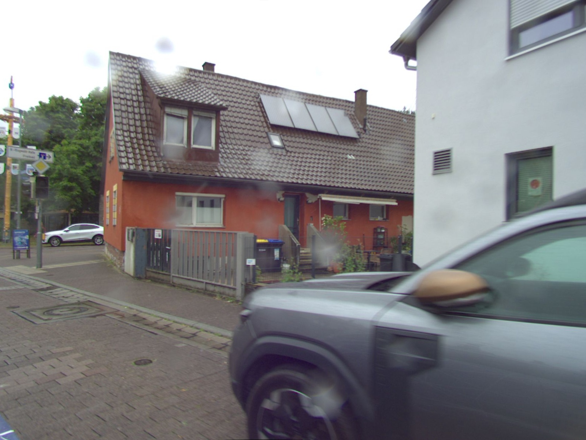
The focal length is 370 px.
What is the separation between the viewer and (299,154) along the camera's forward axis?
15.1 metres

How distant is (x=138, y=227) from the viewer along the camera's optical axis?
10818 millimetres

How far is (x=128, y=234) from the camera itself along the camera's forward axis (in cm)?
973

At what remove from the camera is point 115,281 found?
32.0ft

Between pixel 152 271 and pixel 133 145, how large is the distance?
4423 millimetres

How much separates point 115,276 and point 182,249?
3.34 m

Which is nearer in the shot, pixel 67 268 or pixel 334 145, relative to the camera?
pixel 67 268

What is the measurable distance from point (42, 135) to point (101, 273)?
34.9 meters

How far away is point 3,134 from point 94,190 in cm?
789

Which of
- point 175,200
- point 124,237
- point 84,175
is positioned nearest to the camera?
point 124,237

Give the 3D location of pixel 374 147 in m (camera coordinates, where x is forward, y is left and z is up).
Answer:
(18.09, -3.93, 3.41)

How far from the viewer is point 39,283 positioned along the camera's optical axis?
9.51 meters

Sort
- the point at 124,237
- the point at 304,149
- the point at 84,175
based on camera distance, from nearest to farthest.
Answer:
the point at 124,237 → the point at 304,149 → the point at 84,175

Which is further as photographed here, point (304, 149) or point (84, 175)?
point (84, 175)

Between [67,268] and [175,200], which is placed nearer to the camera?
[175,200]

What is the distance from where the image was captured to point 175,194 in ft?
37.6

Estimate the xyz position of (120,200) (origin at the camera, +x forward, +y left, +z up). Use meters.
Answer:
(10.83, 5.28, 0.60)

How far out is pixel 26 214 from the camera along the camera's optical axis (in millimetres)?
38399

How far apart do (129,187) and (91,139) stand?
88.5 ft

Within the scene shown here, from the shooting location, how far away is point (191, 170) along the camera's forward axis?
37.5 ft

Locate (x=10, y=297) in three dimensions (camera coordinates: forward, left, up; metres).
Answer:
(7.64, 6.25, -1.67)

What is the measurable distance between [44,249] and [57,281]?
18.4 m

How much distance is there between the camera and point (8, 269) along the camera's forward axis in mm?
12557
